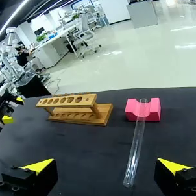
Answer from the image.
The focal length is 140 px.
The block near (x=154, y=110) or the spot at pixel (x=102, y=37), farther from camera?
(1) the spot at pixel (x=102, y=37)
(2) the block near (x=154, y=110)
1
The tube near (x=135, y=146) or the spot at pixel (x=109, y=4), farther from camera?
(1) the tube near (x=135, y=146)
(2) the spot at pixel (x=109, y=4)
2
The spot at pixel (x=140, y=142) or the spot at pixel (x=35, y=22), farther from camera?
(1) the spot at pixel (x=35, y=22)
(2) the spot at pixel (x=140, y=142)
1
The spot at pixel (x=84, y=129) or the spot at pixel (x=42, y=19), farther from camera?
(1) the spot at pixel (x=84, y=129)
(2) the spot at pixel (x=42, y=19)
2
